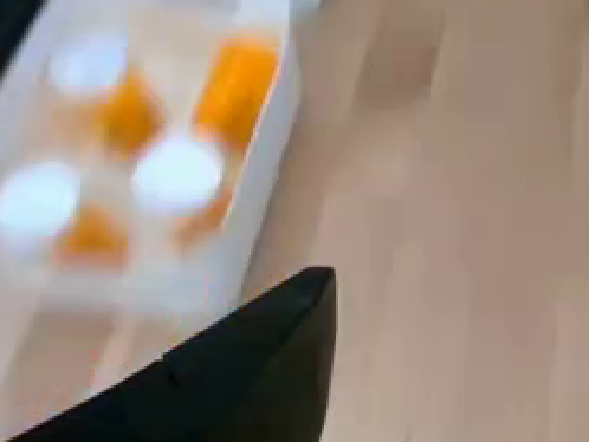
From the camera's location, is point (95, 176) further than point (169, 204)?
Yes

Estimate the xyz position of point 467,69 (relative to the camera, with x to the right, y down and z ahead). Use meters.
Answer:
(0.112, -0.098, 0.483)

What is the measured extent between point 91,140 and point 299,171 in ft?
0.42

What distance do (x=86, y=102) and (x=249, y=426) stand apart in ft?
1.29

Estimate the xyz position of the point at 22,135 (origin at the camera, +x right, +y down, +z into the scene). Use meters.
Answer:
(-0.146, -0.048, 0.450)

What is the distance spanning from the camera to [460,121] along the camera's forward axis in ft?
1.52

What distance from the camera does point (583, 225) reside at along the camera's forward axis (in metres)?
0.41

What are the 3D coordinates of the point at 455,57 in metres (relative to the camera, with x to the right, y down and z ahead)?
(0.105, -0.107, 0.490)

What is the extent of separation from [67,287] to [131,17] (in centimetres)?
18.3

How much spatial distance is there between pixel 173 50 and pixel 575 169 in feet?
0.88

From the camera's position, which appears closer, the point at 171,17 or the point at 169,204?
the point at 169,204

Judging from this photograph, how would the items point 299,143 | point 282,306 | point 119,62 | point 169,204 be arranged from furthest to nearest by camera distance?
1. point 299,143
2. point 119,62
3. point 169,204
4. point 282,306

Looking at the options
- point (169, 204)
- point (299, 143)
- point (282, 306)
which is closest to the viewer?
point (282, 306)

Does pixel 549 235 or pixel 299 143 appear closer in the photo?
pixel 549 235

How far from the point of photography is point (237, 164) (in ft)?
1.51

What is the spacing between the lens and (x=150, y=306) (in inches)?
16.38

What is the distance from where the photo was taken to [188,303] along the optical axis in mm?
409

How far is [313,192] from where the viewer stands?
459 millimetres

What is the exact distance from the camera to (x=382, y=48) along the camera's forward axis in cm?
50.6

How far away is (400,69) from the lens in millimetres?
493

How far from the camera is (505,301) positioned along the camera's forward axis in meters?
0.40

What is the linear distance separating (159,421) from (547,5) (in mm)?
495

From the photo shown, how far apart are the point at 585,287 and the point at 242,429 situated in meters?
0.36
